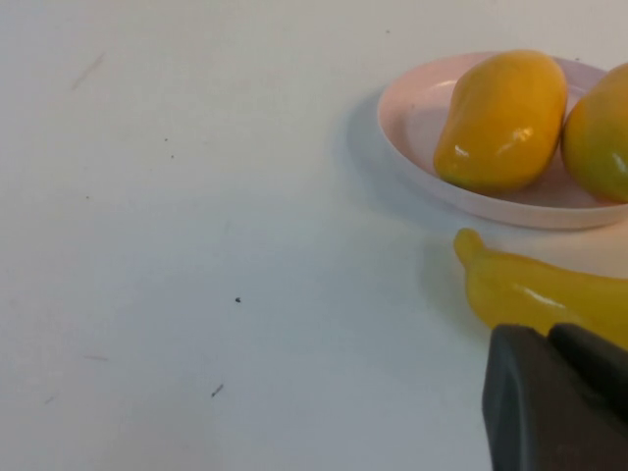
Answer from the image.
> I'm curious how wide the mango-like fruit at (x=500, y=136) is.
I'd put it at 6.0 cm.
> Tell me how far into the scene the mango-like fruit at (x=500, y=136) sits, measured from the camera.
Close to 30.7 cm.
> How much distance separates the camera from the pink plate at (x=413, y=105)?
Maybe 40.9 cm.
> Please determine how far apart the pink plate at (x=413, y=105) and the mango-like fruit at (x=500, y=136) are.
Around 11.2 cm.
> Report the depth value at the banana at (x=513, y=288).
It's 24.6 cm away.
